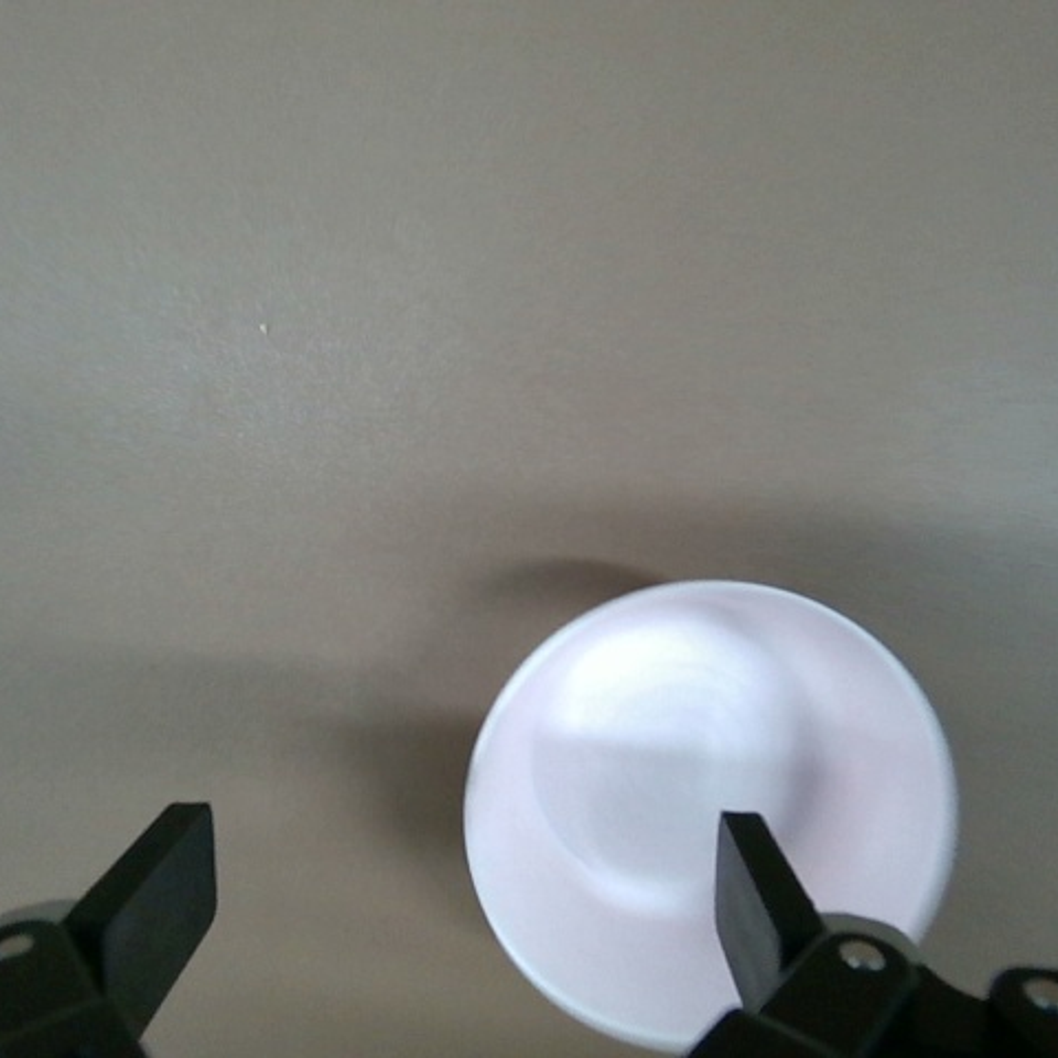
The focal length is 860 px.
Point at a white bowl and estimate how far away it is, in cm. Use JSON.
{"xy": [693, 699], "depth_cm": 24.5}
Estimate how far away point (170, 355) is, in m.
0.242
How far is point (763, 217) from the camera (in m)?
0.239
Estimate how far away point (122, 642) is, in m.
0.250
